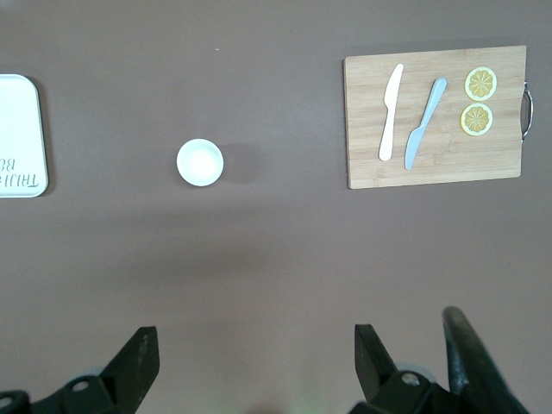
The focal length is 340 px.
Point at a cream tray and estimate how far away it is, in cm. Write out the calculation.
Pixel: (13, 96)
Opposite edges: (25, 77), (25, 197)
Apparent size = 197 − 77 = 120 px
Physical size ≈ 22.0 cm
Depth = focal length × physical size ÷ apparent size = 340 × 22.0 ÷ 120 = 62.3 cm
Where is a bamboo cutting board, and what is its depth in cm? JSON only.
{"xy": [499, 129], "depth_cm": 62.2}
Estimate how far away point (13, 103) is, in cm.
60.3
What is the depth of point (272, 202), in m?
0.643
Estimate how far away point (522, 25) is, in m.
0.605
